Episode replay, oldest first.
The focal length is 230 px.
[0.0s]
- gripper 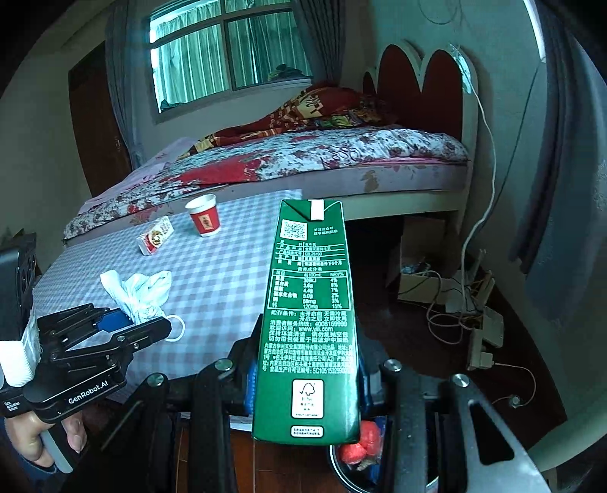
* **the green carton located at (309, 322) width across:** 4 cm
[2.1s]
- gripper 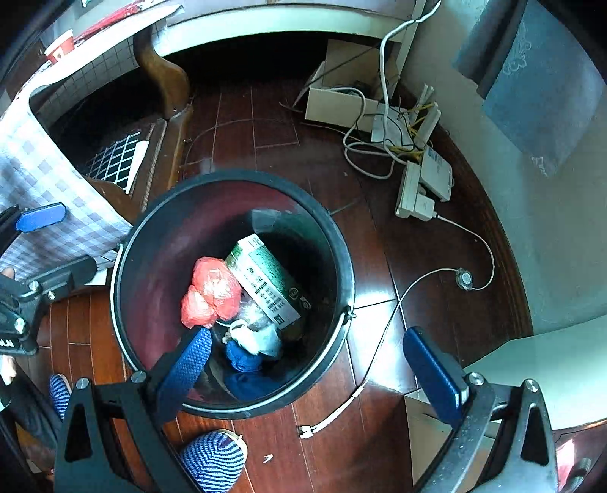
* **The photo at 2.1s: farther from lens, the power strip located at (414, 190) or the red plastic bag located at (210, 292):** the power strip
